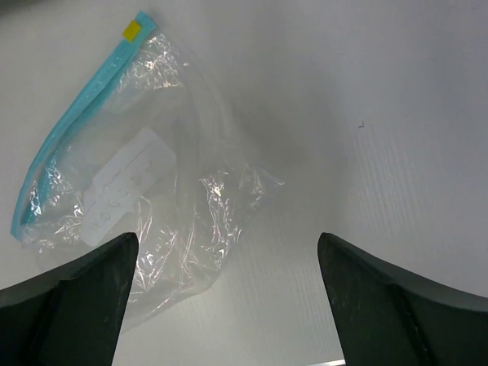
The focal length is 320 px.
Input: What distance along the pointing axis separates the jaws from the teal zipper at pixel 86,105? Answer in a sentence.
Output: Looking down the gripper's axis, the fingertips are behind the teal zipper at pixel 86,105 by 14.6 cm.
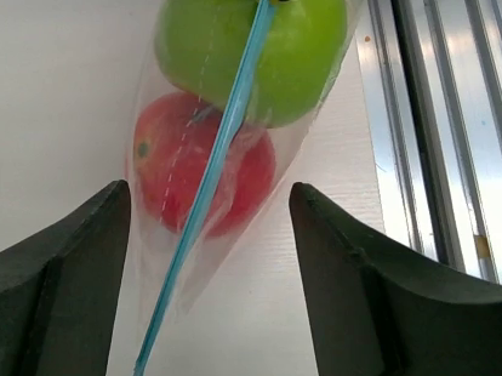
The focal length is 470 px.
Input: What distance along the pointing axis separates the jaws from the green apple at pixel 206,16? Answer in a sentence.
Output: Looking down the gripper's axis, the fingertips are behind the green apple at pixel 206,16 by 6.1 cm.
